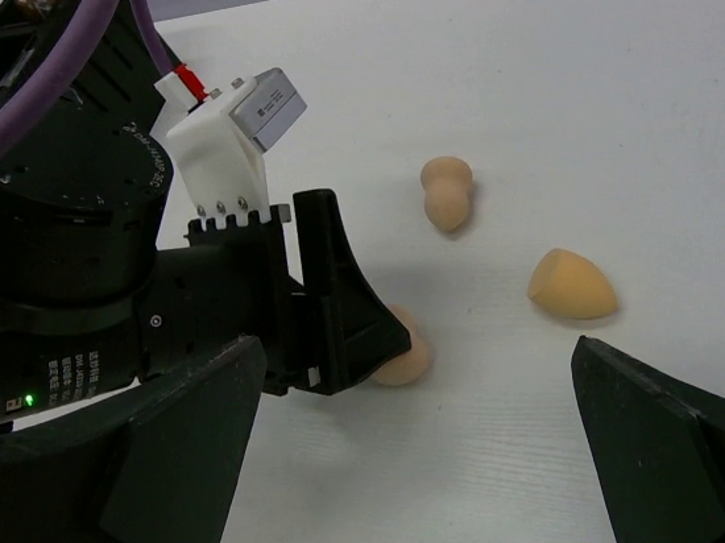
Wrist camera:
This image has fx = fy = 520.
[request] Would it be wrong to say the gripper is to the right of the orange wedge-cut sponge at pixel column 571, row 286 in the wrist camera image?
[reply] yes
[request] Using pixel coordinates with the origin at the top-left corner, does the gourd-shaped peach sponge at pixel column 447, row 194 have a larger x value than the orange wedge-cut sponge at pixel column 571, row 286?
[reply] no
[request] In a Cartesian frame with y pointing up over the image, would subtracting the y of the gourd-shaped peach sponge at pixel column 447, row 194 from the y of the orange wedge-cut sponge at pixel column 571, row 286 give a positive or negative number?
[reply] negative
